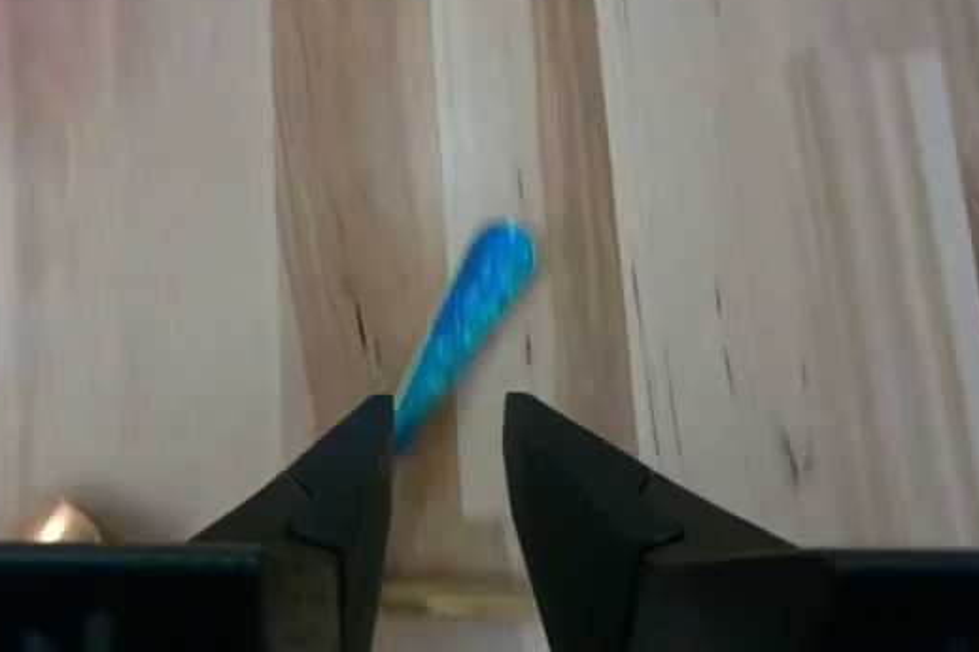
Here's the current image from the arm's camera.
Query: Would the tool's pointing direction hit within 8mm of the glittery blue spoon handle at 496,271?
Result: no
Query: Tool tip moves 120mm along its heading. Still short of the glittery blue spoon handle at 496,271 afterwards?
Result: no
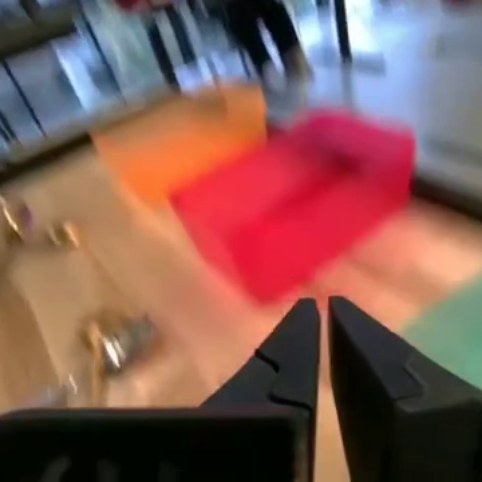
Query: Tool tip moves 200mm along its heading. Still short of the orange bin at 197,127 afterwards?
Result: yes
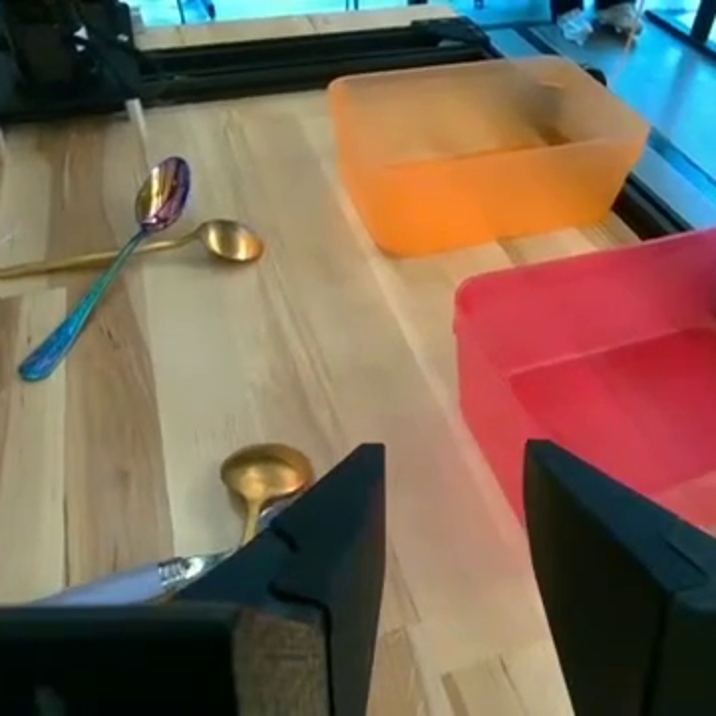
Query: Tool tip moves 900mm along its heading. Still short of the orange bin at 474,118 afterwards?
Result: no
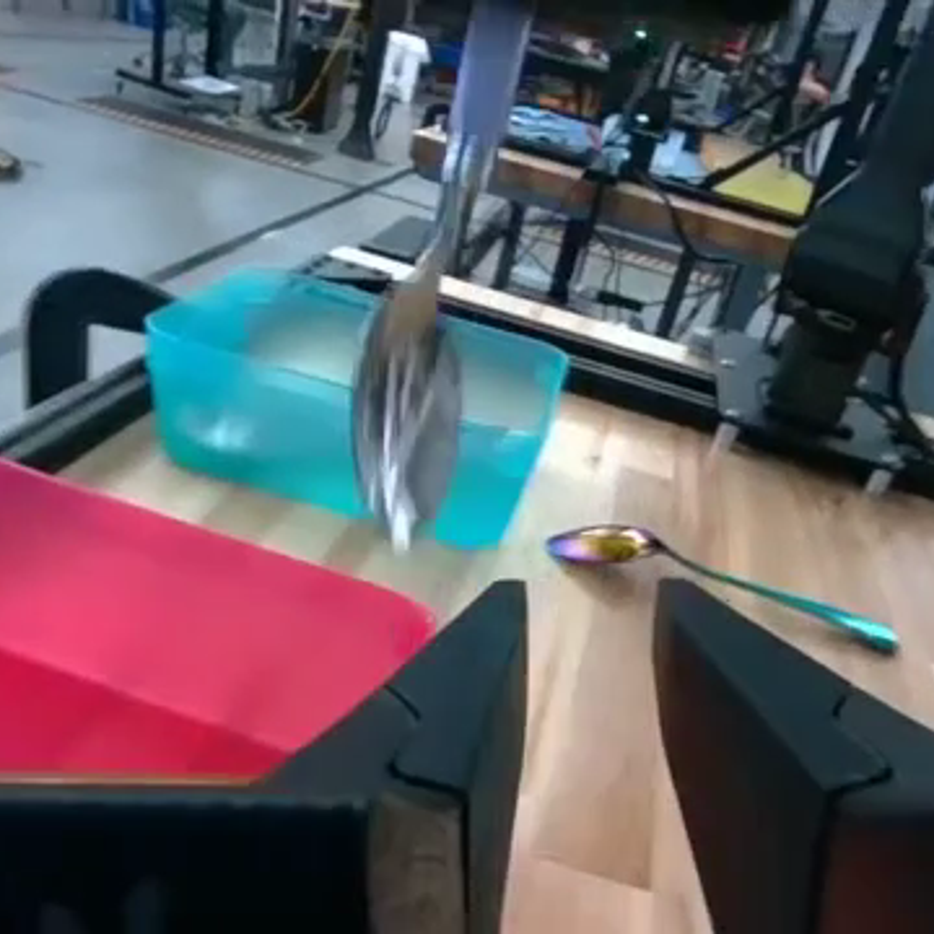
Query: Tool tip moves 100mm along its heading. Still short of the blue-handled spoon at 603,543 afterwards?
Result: yes
